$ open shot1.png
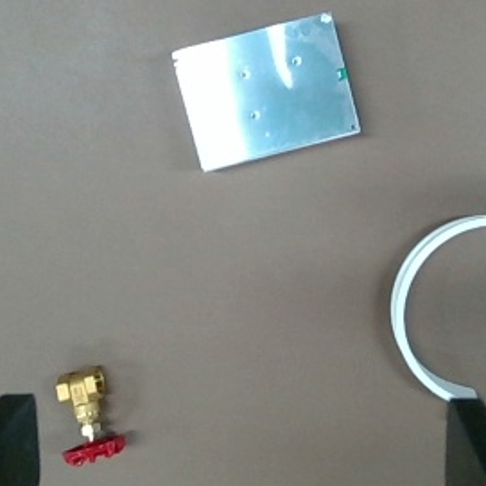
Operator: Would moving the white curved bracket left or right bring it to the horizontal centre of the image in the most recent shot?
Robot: left
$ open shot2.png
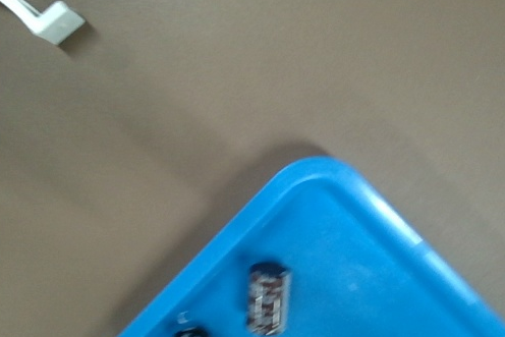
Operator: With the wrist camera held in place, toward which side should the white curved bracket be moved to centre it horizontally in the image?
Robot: right
